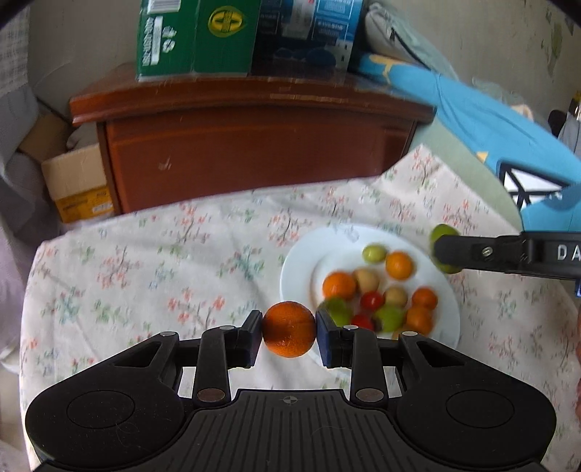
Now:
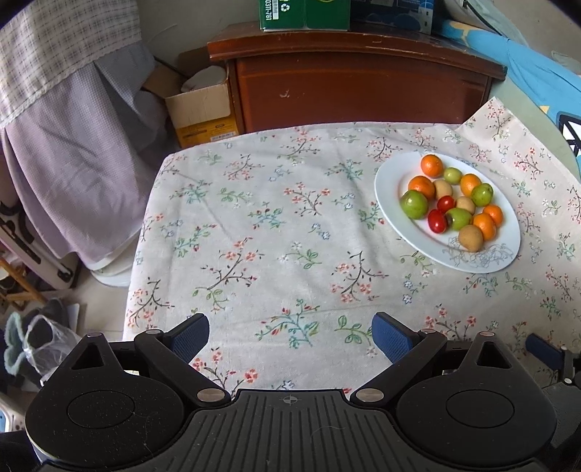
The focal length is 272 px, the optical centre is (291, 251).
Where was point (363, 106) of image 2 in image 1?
[263, 170]
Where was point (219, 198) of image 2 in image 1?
[93, 318]
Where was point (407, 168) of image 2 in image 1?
[320, 252]
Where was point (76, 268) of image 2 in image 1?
out of view
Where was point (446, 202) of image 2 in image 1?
[372, 301]
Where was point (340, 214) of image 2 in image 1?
hidden
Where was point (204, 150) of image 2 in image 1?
[76, 241]
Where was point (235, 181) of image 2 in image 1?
[111, 289]
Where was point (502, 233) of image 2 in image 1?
[439, 316]
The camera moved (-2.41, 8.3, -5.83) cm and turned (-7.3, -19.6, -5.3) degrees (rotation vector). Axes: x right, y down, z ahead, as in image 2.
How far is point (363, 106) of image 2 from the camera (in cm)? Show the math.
Match in image 1: (263, 170)
Lens distortion: too large to triangulate
Depth by eye ≈ 36.9 cm
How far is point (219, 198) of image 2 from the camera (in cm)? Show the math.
Match in image 1: (93, 318)
Lens distortion: too large to triangulate
Depth by eye ≈ 31.8 cm
